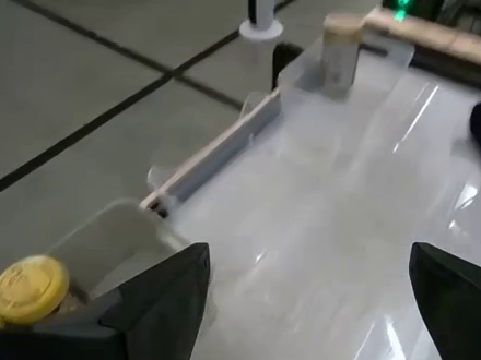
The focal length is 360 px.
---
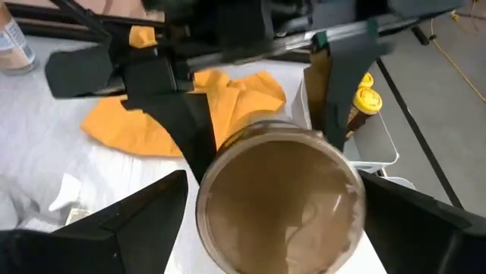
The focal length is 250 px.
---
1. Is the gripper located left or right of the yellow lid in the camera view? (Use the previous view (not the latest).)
right
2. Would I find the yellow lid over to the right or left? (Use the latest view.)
right
